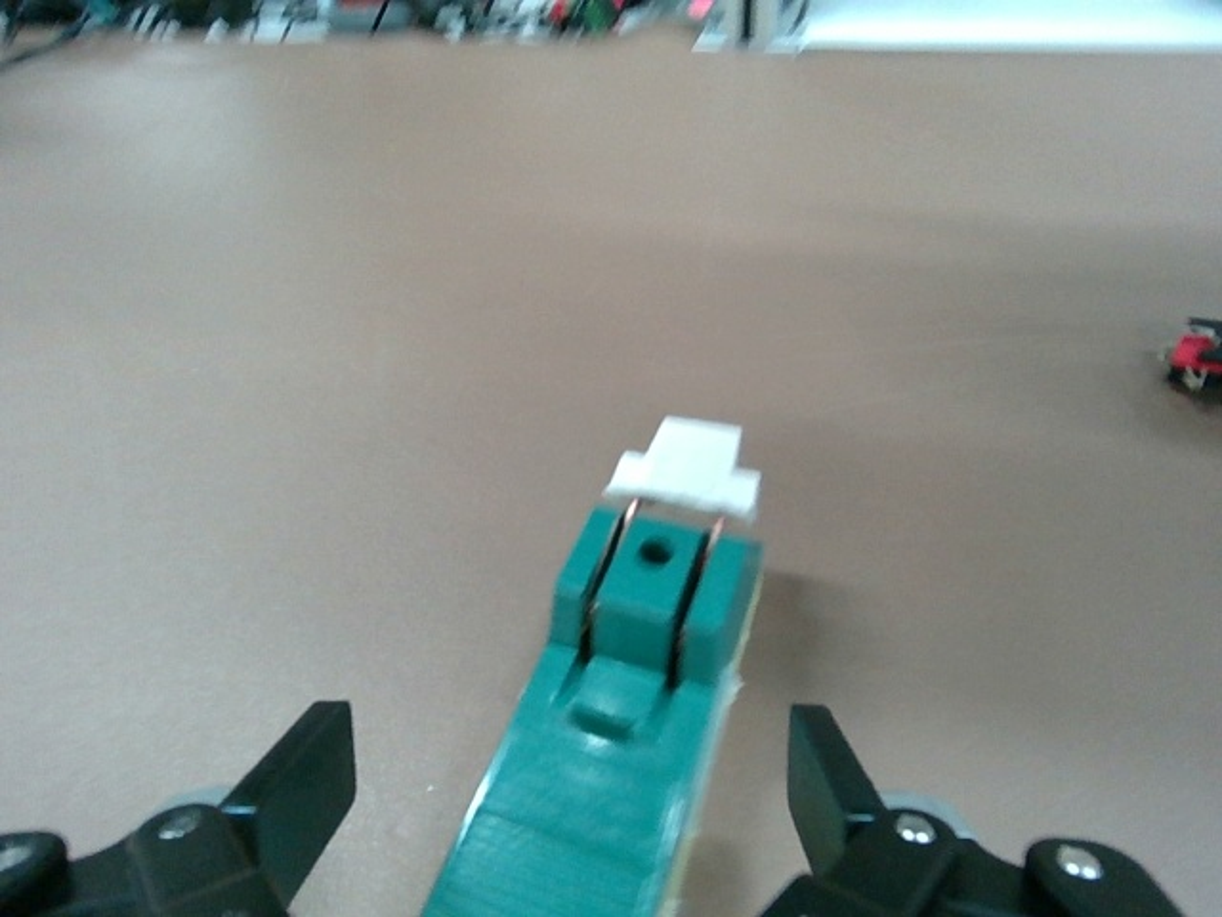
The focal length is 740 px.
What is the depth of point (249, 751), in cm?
20.2
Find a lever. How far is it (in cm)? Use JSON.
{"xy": [684, 469], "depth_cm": 20.3}
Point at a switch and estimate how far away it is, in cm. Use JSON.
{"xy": [611, 765], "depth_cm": 15.7}
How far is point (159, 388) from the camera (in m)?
0.321
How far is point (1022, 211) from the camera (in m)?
0.378
